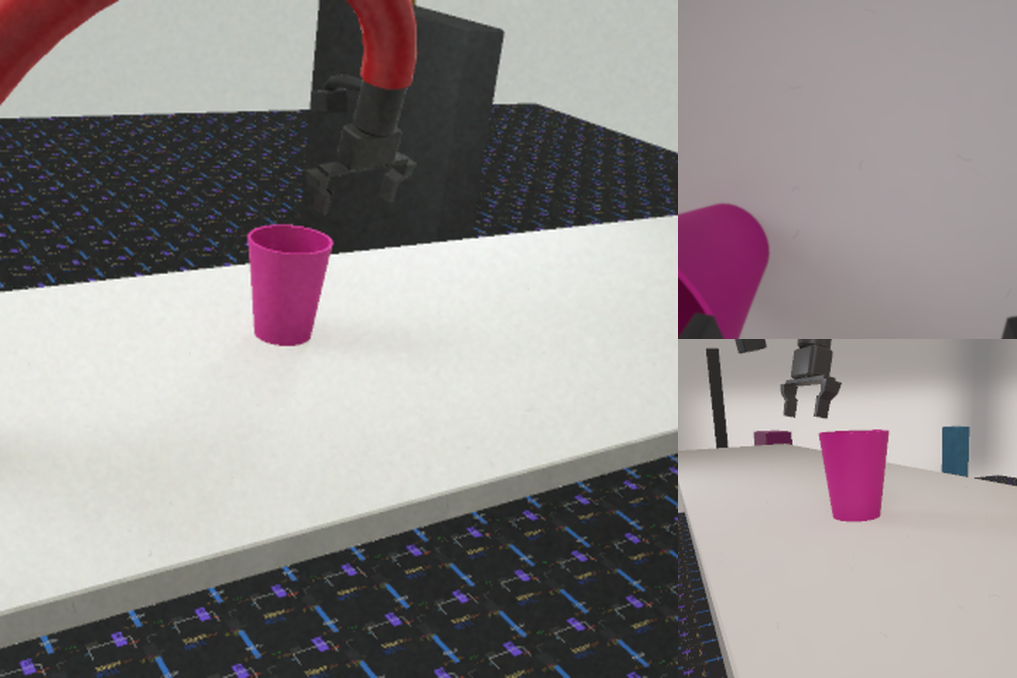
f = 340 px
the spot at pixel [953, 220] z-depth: 8.1 inches.
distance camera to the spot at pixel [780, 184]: 8.3 inches.
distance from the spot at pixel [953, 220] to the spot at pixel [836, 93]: 4.2 inches.
